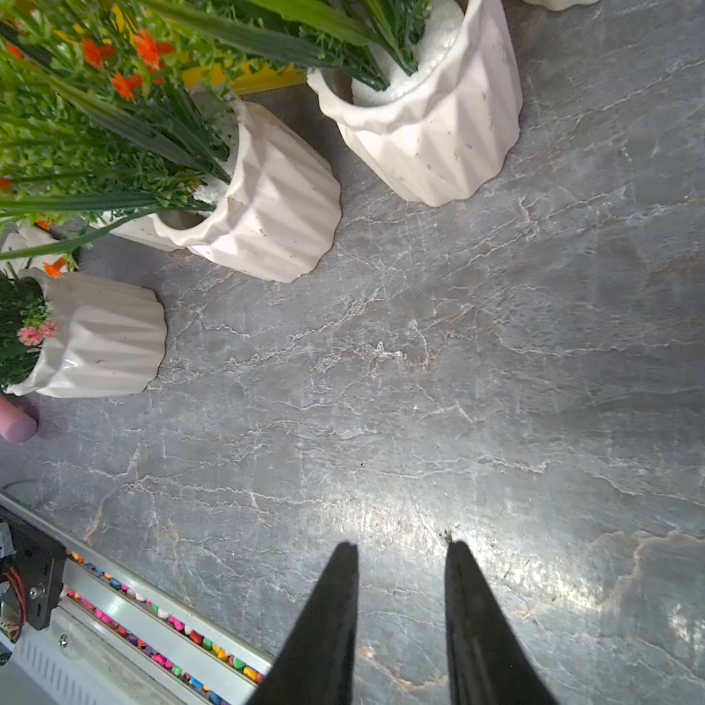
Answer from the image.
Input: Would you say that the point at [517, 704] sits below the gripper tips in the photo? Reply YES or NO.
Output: YES
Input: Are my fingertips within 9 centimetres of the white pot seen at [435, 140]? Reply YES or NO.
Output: NO
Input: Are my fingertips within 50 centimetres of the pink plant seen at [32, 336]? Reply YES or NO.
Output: YES
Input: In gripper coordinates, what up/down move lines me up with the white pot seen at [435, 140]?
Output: 8.4 centimetres up
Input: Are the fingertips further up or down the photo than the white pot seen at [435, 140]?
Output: down
